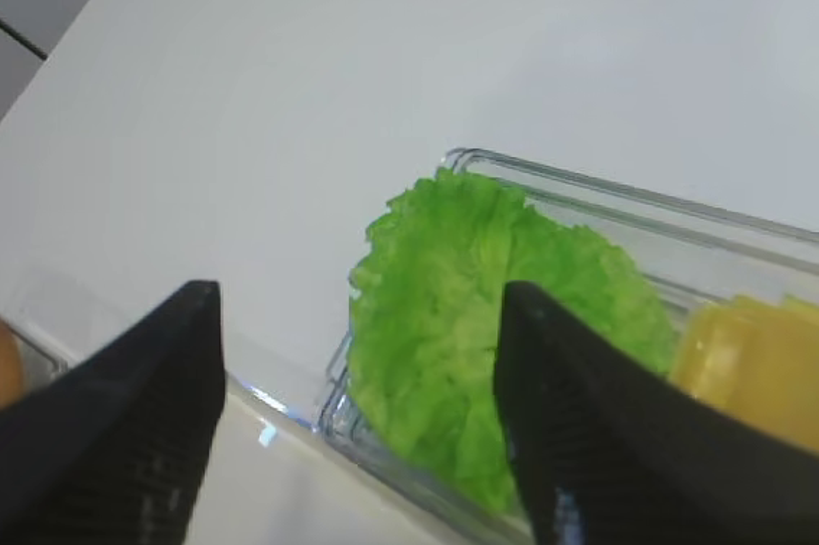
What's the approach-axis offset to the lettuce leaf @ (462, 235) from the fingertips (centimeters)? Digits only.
15.9

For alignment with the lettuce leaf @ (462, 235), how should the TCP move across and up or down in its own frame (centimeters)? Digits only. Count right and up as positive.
(4.3, -5.7)

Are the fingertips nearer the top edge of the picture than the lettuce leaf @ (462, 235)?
no

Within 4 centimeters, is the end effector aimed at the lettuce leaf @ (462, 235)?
no

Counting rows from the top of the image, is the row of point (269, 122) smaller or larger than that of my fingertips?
smaller

